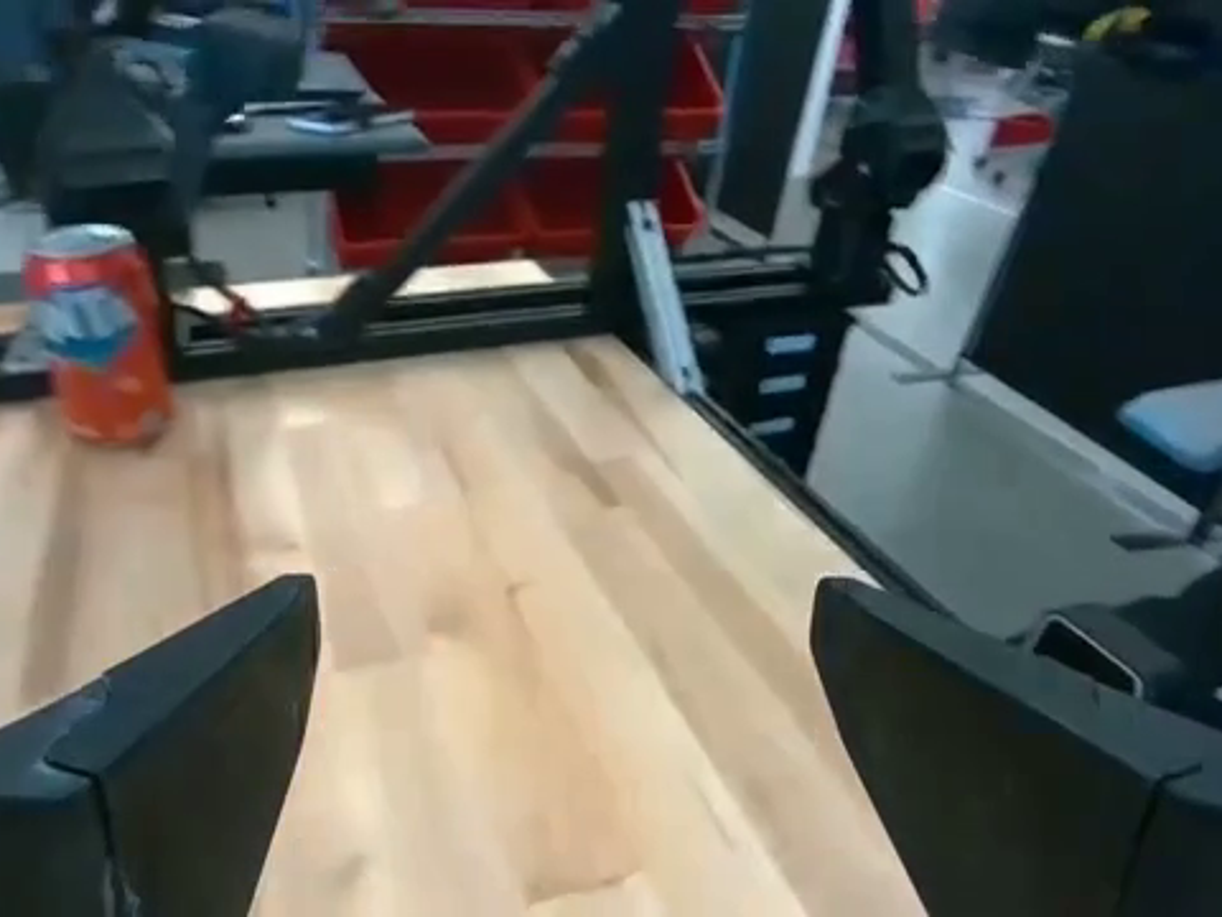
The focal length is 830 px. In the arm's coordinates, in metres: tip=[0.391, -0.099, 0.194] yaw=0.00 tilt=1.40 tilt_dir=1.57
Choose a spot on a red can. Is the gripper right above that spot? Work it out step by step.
Red can: pixel (90, 284)
Going straight down, the gripper lands: below the image
Gap right in the image: about -0.232 m
Gap up in the image: about 0.354 m
Image right, in the arm's axes = (cos(yaw), sin(yaw)) = (cos(0.00), sin(0.00)) = (1.000, 0.000)
Image up, in the arm's axes = (-sin(yaw), cos(yaw)) = (0.000, 1.000)
Move = gap right * image right + gap up * image up = -0.232 * (1.000, 0.000) + 0.354 * (0.000, 1.000) = (-0.232, 0.354) m
Target = tip + move = (0.391, -0.099) + (-0.232, 0.354) = (0.159, 0.255) m
Distance to move = sqrt((-0.232)^2 + 0.354^2) = 0.423 m
Lined up (within 0.02 m)? 0.423 >= 0.02, so no
